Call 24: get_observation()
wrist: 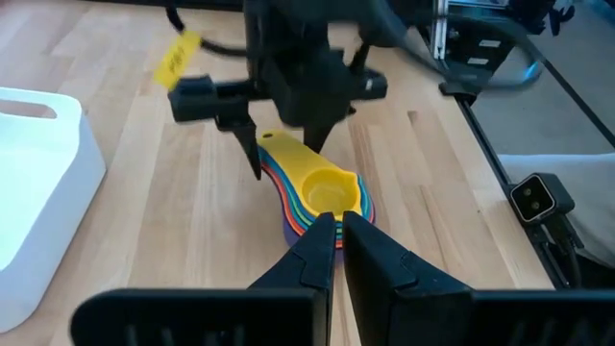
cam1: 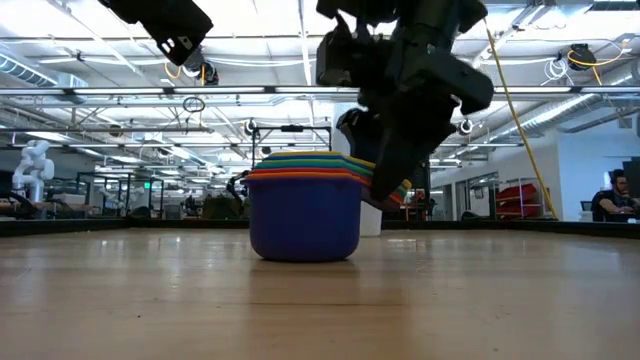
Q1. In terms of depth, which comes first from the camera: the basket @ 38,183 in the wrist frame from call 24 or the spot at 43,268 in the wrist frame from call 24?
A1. The spot at 43,268 in the wrist frame from call 24.

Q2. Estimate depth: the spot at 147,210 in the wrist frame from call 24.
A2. Approximately 0.318 m.

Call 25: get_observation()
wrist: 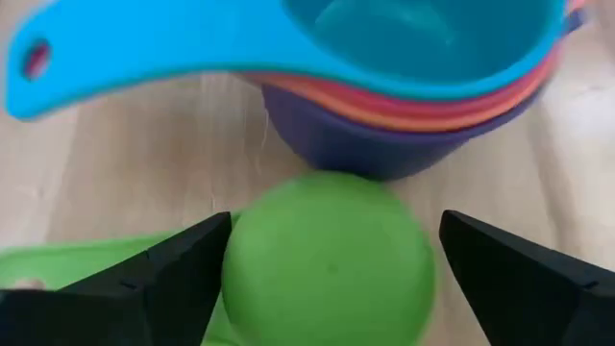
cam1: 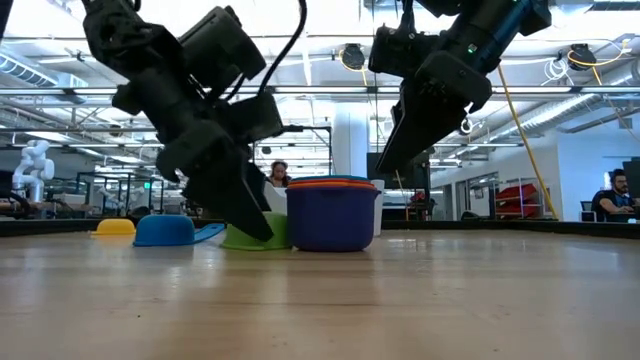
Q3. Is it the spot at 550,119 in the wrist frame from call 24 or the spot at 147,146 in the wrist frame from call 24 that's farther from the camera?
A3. The spot at 550,119 in the wrist frame from call 24.

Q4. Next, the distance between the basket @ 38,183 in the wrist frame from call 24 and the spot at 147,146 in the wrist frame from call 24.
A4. Approximately 0.109 m.

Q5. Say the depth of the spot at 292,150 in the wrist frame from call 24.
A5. Approximately 0.297 m.

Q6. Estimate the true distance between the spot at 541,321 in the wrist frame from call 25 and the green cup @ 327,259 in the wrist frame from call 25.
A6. Approximately 0.049 m.

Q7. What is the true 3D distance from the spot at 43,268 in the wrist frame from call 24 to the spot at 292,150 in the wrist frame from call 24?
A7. Approximately 0.232 m.

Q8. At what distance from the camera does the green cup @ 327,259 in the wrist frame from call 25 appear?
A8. Approximately 0.082 m.

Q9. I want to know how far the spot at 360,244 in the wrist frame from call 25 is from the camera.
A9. Approximately 0.084 m.

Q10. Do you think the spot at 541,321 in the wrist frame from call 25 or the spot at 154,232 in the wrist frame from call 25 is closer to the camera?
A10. The spot at 541,321 in the wrist frame from call 25.

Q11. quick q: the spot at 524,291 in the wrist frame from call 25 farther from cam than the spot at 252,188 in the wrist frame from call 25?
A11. No.

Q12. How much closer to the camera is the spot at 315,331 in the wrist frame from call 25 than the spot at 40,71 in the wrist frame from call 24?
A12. 0.337 m.

